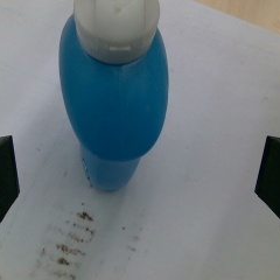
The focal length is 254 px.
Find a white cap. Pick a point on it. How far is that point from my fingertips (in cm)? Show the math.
Where the fingertips would meet: pixel (137, 154), depth ~ 11.2 cm
White cap: pixel (117, 27), depth ~ 9.1 cm
Forward = object depth - fingertip depth = 9.1 - 11.2 = -2.1 cm
Right of the fingertips ~ -0.9 cm
Down from the fingertips ~ -4.7 cm
Total distance = sqrt(forward**2 + right**2 + down**2) = sqrt((-2.1)**2 + (-0.9)**2 + (-4.7)**2) = 5.2 cm
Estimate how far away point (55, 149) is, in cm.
26.8
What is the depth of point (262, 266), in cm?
24.3
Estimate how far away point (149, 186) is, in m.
0.26
